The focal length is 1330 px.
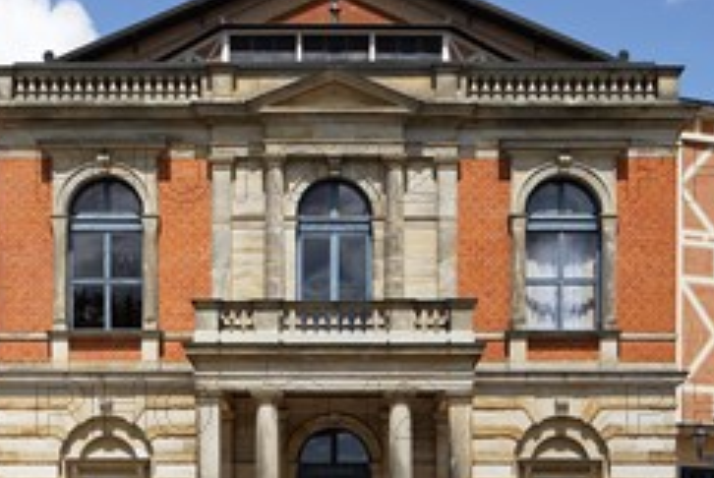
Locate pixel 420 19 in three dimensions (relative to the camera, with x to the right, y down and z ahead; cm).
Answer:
(161, -563, 3413)

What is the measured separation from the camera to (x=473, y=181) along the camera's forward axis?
30533mm

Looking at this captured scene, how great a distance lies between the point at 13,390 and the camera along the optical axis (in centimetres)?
2987

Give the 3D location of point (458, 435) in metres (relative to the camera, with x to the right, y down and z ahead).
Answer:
(2.19, 4.23, 28.65)

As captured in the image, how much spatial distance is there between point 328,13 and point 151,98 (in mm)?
5867

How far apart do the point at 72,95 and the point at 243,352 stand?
747 centimetres

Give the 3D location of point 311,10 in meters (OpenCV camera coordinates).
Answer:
(-1.18, -5.87, 34.16)

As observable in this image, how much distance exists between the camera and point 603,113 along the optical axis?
100ft

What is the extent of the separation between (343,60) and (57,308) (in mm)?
9047

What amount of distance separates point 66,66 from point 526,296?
466 inches

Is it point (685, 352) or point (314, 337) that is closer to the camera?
point (314, 337)

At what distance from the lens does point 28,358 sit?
30.2 meters

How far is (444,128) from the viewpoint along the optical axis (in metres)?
30.5

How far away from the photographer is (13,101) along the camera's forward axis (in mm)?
30219

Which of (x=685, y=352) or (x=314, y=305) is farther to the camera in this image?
(x=685, y=352)

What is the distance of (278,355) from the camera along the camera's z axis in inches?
1107

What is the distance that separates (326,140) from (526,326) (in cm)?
624

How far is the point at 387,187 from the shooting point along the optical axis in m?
30.2

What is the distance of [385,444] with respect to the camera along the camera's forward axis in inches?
1188

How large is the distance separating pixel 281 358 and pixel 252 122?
5675mm
